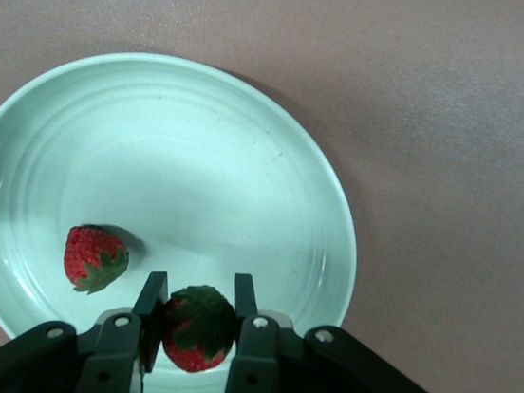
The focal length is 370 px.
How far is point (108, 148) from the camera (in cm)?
19.0
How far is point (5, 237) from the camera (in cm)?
20.2
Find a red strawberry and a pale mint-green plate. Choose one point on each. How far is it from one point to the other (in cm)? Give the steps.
Red strawberry: pixel (97, 257), depth ≈ 18.0 cm
Pale mint-green plate: pixel (159, 146), depth ≈ 18.7 cm
Difference in the image plane ≈ 6.3 cm
Depth difference = 18.7 − 18.0 = 0.7 cm
Straight-line distance = √(difference in the image plane² + depth difference²) = √(6.3² + 0.7²) = 6.3 cm
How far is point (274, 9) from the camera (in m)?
0.165
